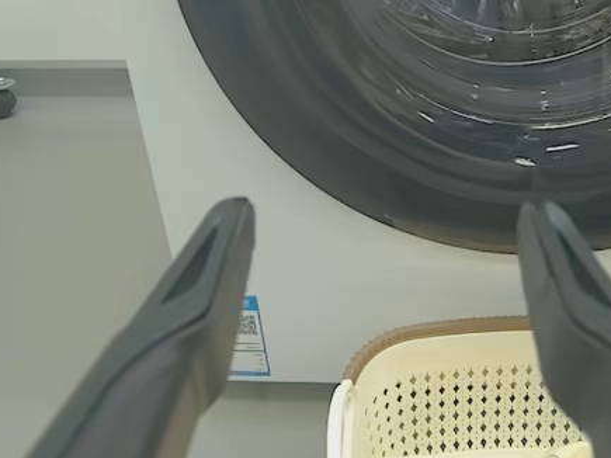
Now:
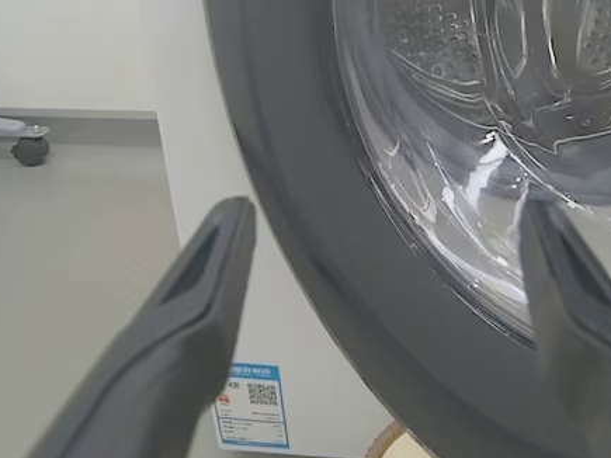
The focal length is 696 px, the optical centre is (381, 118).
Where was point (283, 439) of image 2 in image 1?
[263, 366]
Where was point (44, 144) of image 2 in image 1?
[10, 96]
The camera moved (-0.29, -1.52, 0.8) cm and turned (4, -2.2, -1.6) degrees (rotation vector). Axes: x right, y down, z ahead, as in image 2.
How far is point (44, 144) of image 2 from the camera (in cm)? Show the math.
Match in image 1: (10, 96)
Lens distortion: small
Without the rotation = (10, 96) rotated by (-4, 2.2, 1.6) degrees = (44, 135)
Parallax in y = 135 − 144 = -9 px, too small to triangulate
Estimated depth ≈ 121.4 cm
